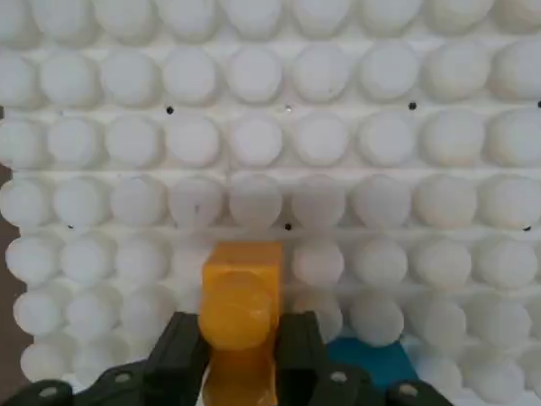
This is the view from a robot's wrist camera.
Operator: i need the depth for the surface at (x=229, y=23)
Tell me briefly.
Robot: The camera sees the surface at (x=229, y=23) at a depth of 187 millimetres.
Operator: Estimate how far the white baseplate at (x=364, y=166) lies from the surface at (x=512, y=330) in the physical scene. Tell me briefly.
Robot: The distance of the surface at (x=512, y=330) from the white baseplate at (x=364, y=166) is about 113 millimetres.
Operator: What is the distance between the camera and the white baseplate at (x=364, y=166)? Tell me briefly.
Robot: The range from the camera to the white baseplate at (x=364, y=166) is 196 millimetres.
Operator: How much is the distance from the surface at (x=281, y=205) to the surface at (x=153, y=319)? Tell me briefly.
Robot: The Euclidean distance from the surface at (x=281, y=205) to the surface at (x=153, y=319) measures 94 millimetres.
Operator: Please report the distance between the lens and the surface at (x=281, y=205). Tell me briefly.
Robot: In camera coordinates, the surface at (x=281, y=205) has a depth of 201 millimetres.
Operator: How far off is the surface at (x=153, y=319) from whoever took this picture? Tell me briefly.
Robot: Seen from the camera, the surface at (x=153, y=319) lies at a depth of 207 millimetres.
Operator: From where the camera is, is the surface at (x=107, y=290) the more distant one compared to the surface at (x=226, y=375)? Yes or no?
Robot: yes
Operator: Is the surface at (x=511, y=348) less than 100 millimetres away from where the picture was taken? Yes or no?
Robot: no
